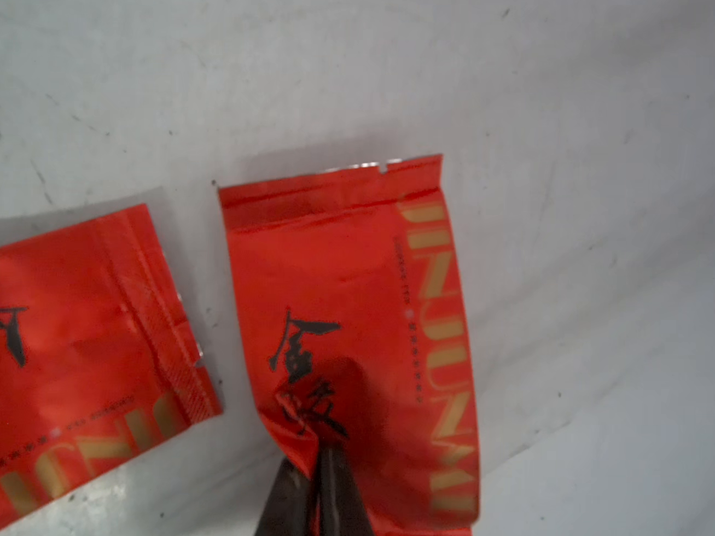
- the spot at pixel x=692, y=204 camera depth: 6 inches
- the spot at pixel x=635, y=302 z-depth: 5 inches
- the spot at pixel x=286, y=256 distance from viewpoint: 3 inches
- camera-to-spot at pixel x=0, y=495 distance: 3 inches
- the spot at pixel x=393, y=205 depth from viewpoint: 4 inches
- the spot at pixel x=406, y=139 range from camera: 4 inches
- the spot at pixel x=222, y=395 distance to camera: 4 inches
